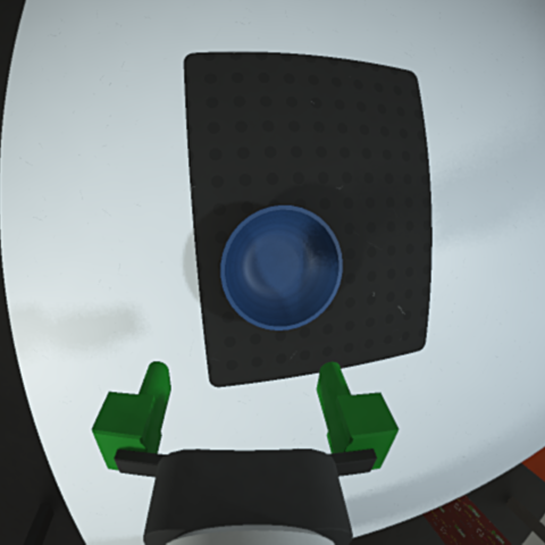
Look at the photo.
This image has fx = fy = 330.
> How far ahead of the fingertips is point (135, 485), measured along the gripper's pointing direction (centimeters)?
6 cm
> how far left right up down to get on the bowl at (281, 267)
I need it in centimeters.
3 cm to the right, then 2 cm up
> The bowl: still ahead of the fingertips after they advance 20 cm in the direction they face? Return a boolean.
False
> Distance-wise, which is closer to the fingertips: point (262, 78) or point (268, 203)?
Point (268, 203)
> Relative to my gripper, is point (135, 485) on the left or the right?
Left
